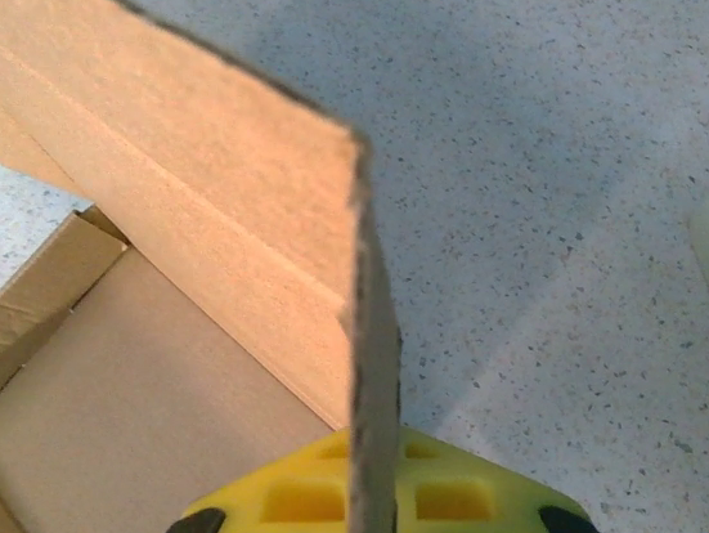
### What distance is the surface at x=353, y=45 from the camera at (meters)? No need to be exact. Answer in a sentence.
The camera is separated from the surface at x=353, y=45 by 0.34 m.

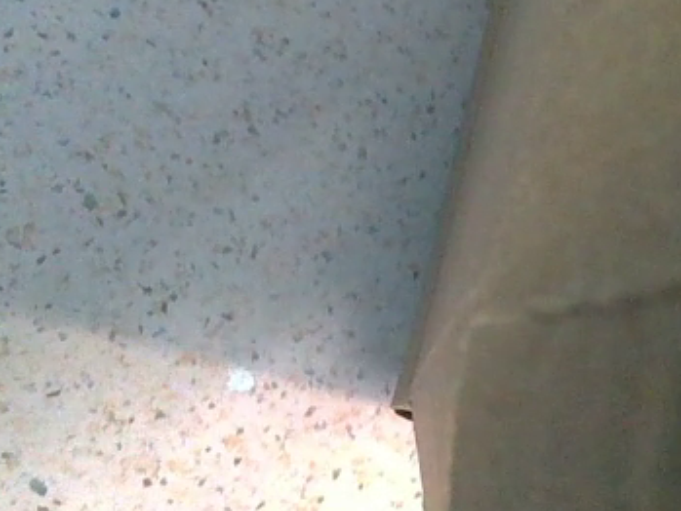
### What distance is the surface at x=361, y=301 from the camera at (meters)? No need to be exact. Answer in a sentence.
The camera is separated from the surface at x=361, y=301 by 0.25 m.

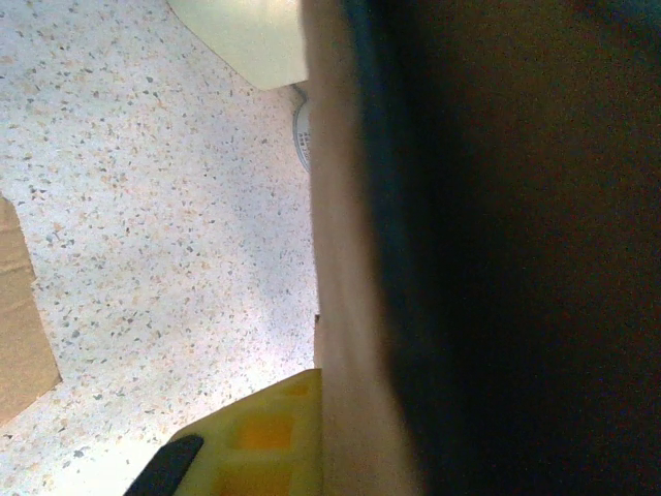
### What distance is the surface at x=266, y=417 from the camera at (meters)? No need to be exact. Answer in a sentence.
The camera is separated from the surface at x=266, y=417 by 0.07 m.

